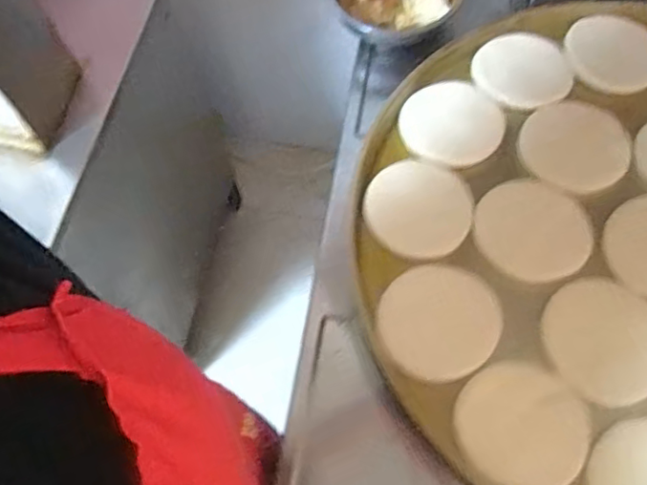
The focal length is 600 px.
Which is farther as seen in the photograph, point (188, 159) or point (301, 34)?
point (188, 159)

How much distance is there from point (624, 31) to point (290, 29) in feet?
2.40

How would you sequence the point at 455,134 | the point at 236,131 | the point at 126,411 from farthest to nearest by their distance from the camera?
the point at 236,131 → the point at 455,134 → the point at 126,411

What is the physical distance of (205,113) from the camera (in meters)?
1.47

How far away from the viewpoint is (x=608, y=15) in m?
0.80

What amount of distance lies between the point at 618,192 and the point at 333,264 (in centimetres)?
34.4

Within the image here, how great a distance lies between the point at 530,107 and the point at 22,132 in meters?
0.63

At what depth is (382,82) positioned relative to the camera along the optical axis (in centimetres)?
93.0

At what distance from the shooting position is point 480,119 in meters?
0.74

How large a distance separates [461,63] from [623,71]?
207 millimetres

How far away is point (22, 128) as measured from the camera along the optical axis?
0.74 m

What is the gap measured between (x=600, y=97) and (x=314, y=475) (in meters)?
0.57

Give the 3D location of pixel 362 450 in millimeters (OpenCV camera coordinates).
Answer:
(41, 219, 632)

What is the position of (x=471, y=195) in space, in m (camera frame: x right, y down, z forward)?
(0.175, -0.056, 0.702)

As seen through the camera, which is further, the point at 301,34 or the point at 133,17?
the point at 301,34

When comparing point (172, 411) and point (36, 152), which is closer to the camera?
point (172, 411)

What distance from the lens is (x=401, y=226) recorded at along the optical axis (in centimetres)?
69.4

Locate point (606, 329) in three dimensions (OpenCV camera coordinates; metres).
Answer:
(0.294, 0.091, 0.614)

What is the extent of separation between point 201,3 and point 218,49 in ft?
0.37

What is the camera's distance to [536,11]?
802 millimetres

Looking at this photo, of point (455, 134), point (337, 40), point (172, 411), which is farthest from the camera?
point (337, 40)

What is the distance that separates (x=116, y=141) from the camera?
1472 mm

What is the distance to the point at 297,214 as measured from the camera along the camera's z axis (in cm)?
153.7
